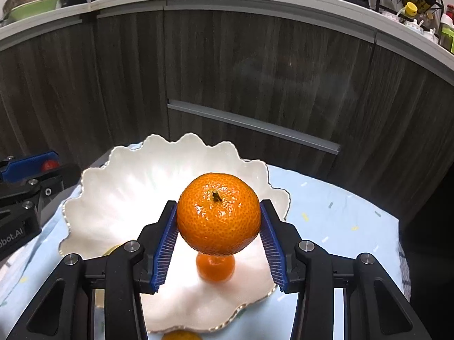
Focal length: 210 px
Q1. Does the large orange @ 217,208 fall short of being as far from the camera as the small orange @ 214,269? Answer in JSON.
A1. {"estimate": "yes"}

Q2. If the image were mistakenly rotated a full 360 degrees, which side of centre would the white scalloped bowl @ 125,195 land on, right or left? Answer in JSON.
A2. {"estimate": "left"}

